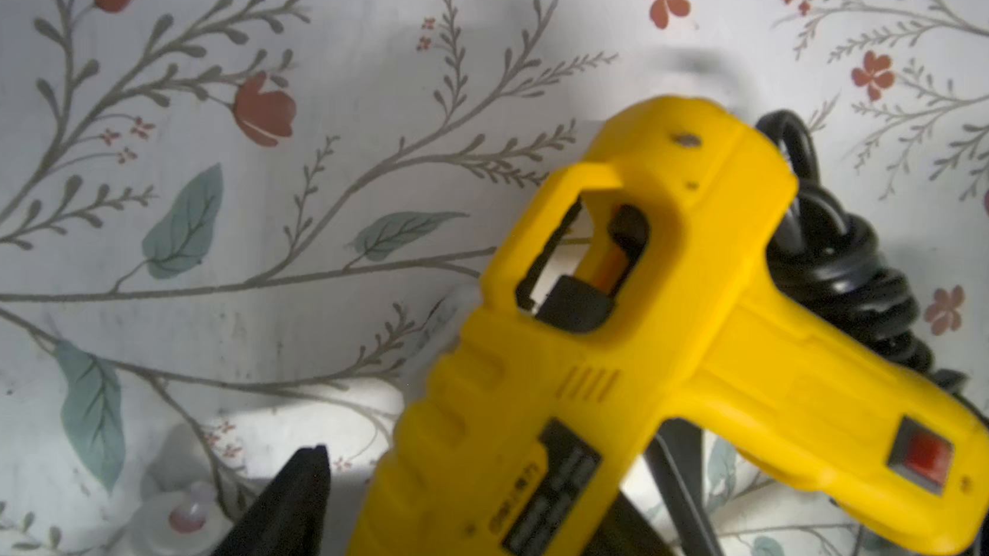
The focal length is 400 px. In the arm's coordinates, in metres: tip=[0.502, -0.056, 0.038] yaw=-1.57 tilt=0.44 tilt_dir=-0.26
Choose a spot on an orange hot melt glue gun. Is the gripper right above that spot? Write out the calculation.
Orange hot melt glue gun: pixel (532, 424)
Going straight down, the gripper lands at: (426, 419)
Gap right in the image ≈ 0.011 m
Gap up in the image ≈ 0.025 m
Image right, in the arm's axes = (cos(yaw), sin(yaw)) = (cos(-1.57), sin(-1.57)) = (0.001, -1.000)
Image up, in the arm's axes = (-sin(yaw), cos(yaw)) = (1.000, 0.001)
Move = gap right · image right + gap up · image up = 0.011 · (0.001, -1.000) + 0.025 · (1.000, 0.001) = (0.025, -0.011) m
Target = tip + move = (0.502, -0.056) + (0.025, -0.011) = (0.527, -0.067) m
Distance to move = √(0.025² + (-0.011)²) = 0.027 m
Lined up (within 0.02 m)? 0.027 ≥ 0.02, so no
